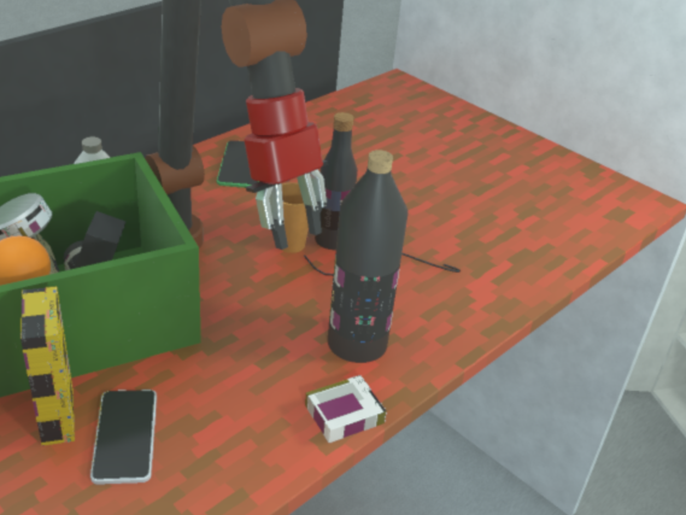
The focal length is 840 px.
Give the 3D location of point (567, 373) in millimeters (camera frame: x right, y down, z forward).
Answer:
(520, 269, 1986)

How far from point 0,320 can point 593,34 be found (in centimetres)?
117.7

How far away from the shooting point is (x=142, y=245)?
1348 mm

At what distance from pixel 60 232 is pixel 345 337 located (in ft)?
1.54

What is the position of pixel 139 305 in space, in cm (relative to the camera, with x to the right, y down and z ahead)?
(-26.9, 6.4, 110.6)

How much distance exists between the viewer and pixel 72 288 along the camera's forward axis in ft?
3.41

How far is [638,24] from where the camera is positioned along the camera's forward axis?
5.043 ft

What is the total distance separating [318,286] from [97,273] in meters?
0.39

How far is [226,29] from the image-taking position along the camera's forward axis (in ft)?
3.06

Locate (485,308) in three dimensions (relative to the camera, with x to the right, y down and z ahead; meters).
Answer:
(0.219, 0.078, 1.315)

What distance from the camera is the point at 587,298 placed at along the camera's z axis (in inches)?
73.19

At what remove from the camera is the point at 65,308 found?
105.2cm

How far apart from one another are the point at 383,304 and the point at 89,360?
1.317 feet

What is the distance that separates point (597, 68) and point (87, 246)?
3.369 feet

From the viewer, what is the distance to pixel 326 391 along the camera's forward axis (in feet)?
3.64

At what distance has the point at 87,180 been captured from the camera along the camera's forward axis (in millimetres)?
1244

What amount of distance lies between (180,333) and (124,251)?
0.806 feet

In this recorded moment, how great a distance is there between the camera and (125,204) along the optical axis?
4.265 ft
